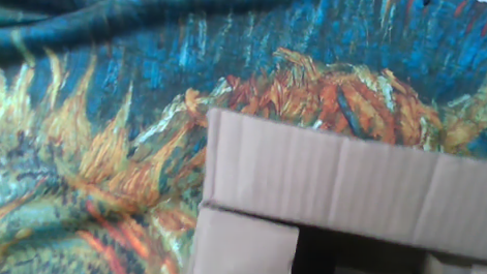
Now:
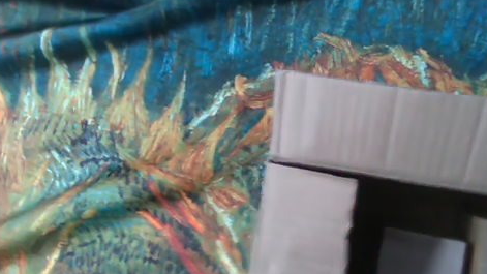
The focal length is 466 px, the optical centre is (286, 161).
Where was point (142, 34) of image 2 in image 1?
[84, 40]
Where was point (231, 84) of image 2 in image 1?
[181, 98]
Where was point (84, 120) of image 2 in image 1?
[20, 131]
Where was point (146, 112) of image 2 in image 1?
[88, 124]
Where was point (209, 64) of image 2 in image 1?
[158, 75]
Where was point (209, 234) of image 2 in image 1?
[154, 258]
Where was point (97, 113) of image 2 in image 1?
[35, 123]
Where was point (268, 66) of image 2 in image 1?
[223, 80]
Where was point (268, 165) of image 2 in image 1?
[201, 210]
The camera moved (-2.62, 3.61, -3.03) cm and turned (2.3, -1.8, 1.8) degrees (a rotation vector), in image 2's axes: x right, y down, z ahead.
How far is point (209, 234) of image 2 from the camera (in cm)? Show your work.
Match in image 1: (154, 258)
Lens distortion: small
Corrected for the turn = (154, 258) rotated by (-2.3, 1.8, -1.8) degrees = (172, 281)
Shift in y = 281 − 234 = 47 px
Pixels from centre = 281 − 161 = 120 px
Depth = (focal length × move down − pixels from centre × move ahead) ÷ shift = (466 × 3.61 − 120 × (-3.03)) ÷ 47 = (1682.26 − (-363.6)) ÷ 47 = 2045.86 ÷ 47 = 43.5 cm
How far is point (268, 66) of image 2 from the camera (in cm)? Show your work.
Match in image 1: (223, 80)
Lens distortion: small
Corrected for the turn = (223, 80) rotated by (-2.3, 1.8, -1.8) degrees = (236, 101)
Shift in y = 101 − 66 = 35 px
Pixels from centre = 101 − 161 = -60 px
Depth = (focal length × move down − pixels from centre × move ahead) ÷ shift = (466 × 3.61 − (-60) × (-3.03)) ÷ 35 = (1682.26 − 181.8) ÷ 35 = 1500.46 ÷ 35 = 42.9 cm
